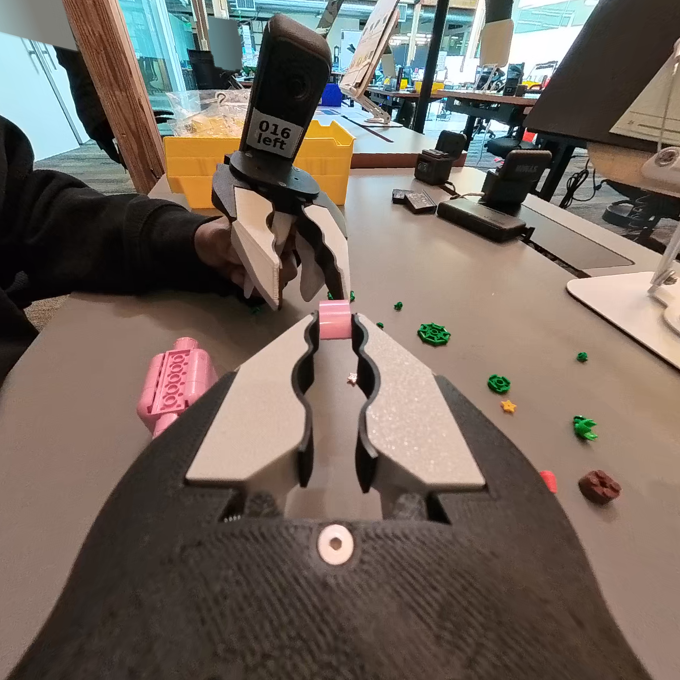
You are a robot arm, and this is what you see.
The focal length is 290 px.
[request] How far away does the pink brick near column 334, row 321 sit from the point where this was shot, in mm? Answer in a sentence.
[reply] Relative to the camera, the pink brick near column 334, row 321 sits at a depth of 148mm.
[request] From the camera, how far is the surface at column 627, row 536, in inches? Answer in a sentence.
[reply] The z-distance from the camera to the surface at column 627, row 536 is 6.3in.
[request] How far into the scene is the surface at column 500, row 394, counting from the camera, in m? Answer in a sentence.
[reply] In this image, the depth of the surface at column 500, row 394 is roughly 0.230m.
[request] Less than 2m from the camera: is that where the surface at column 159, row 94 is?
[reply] No
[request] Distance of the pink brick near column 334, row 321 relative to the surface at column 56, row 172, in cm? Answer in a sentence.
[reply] Taking depth into account, the surface at column 56, row 172 and the pink brick near column 334, row 321 are 38.1cm apart.
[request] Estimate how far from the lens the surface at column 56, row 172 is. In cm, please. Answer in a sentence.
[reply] From where the picture was taken, the surface at column 56, row 172 is about 31.1cm away.
